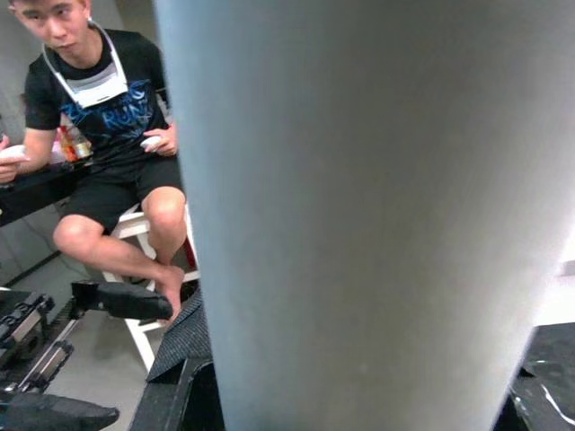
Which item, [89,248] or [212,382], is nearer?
[212,382]

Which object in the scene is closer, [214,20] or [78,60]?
[214,20]

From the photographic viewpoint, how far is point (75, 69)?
106.3 cm

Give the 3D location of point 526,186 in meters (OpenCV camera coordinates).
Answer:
(0.027, -0.003, 0.041)

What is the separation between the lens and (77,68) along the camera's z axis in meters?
1.06

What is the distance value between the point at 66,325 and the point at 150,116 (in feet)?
3.57

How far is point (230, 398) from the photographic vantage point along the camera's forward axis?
6.1 centimetres

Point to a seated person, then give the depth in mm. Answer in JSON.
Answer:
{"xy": [107, 135], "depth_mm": 1200}

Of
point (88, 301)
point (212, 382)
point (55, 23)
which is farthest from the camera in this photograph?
point (55, 23)

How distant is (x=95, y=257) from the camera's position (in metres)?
1.13

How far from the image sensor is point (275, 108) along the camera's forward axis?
40 millimetres

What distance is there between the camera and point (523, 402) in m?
0.06

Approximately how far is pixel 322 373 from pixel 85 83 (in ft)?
4.17

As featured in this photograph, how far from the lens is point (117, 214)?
1208 mm

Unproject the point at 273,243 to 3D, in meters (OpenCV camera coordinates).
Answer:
(-0.002, 0.004, 0.047)

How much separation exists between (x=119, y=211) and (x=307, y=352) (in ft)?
4.24

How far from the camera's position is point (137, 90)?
116.3 centimetres

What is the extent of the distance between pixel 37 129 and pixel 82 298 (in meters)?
1.16
